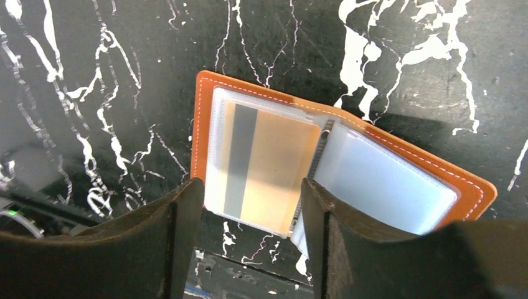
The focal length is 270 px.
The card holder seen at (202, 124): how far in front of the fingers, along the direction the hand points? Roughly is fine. Approximately 4 centimetres
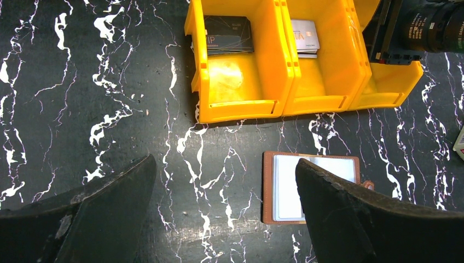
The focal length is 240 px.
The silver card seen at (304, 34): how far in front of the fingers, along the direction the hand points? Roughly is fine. Approximately 30 centimetres
